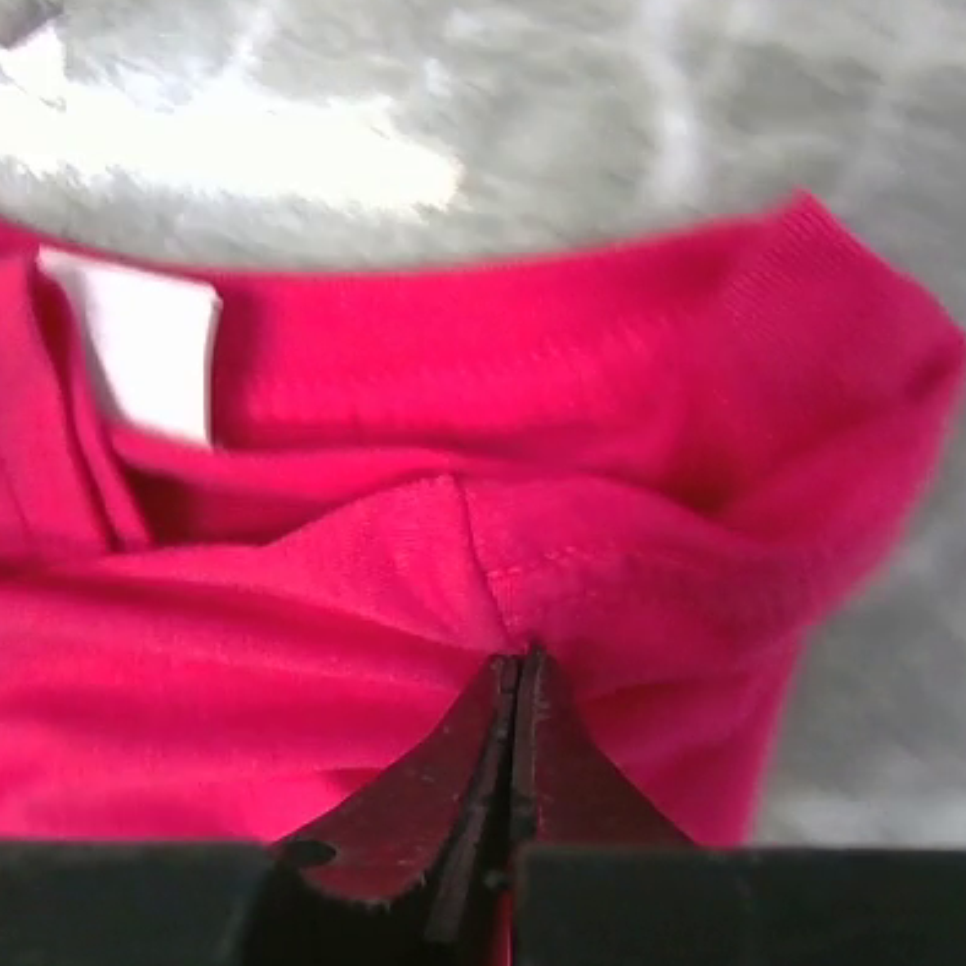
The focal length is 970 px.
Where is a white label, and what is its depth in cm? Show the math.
Position in the image: (148, 346)
Opposite edges: (109, 413), (141, 270)
Apparent size = √((141 - 109)² + (413 - 270)²) = 147 px
Real size ≈ 2.1 cm
Depth = focal length · real size / apparent size = 970 · 2.1 / 147 = 13.9 cm
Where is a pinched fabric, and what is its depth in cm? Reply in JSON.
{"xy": [562, 518], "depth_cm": 13.8}
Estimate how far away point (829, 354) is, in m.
0.133
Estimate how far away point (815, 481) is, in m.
0.135
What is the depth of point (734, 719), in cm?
15.3
